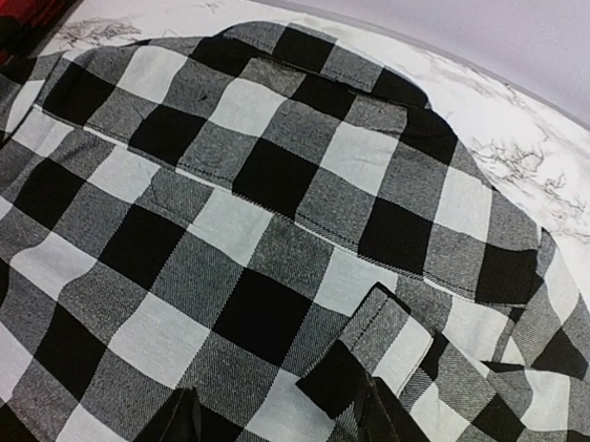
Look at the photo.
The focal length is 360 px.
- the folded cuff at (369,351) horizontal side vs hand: Right
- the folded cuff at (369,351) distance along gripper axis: 6.2 cm
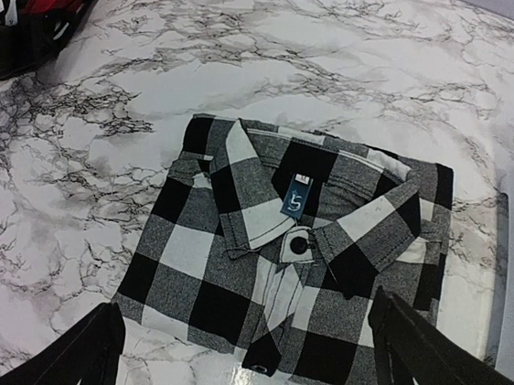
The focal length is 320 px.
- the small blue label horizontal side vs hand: Right
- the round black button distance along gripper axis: 11.1 cm
